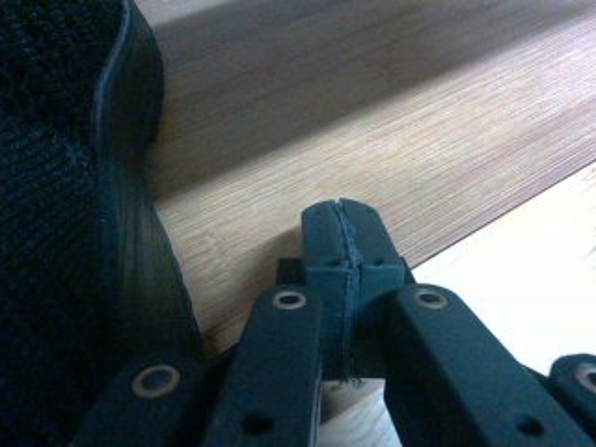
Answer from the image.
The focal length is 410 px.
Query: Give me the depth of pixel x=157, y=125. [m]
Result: 0.147 meters from the camera.
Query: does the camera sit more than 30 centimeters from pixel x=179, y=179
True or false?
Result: False.
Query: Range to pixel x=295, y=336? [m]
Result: It's about 0.062 meters away.
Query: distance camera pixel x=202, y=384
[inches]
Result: Roughly 2.2 inches from the viewpoint.
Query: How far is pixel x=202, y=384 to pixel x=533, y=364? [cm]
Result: 7.7 centimeters or so.
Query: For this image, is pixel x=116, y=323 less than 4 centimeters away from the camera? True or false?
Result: False.
